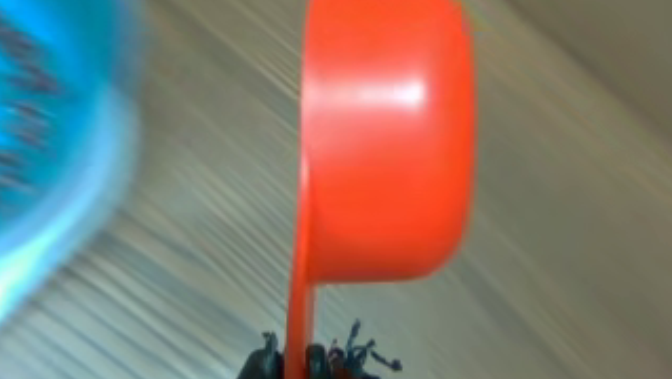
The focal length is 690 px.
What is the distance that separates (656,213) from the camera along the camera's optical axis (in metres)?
0.403

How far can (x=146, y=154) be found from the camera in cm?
33.2

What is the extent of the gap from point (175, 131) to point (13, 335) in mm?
118

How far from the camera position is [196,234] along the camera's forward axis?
328 millimetres

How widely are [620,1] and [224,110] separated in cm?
22.9

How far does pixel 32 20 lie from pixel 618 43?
1.048 ft

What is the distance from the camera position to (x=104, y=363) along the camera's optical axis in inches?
11.79

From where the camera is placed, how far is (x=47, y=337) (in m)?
0.296

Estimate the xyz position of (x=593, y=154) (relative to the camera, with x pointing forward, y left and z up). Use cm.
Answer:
(40.5, -15.1, 2.1)

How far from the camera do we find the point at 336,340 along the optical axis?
0.330 meters

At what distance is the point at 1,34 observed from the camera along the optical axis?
287 millimetres

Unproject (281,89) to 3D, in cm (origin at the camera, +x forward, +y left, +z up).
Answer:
(36.4, 2.9, 5.4)

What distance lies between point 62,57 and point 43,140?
0.037m

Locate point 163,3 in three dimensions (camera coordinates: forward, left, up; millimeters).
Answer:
(362, 94, 101)

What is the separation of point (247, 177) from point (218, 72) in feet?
0.198

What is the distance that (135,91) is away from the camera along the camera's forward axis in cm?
34.2

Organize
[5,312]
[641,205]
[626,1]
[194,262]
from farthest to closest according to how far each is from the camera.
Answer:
[641,205], [626,1], [194,262], [5,312]

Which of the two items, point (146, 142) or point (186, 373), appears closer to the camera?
point (186, 373)

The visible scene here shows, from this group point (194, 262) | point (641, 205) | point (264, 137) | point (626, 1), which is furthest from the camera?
point (641, 205)

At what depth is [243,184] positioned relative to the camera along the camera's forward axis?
34.2 centimetres

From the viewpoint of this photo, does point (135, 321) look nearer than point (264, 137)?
Yes

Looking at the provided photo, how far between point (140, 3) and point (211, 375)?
0.195m

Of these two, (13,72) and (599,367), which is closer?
(13,72)
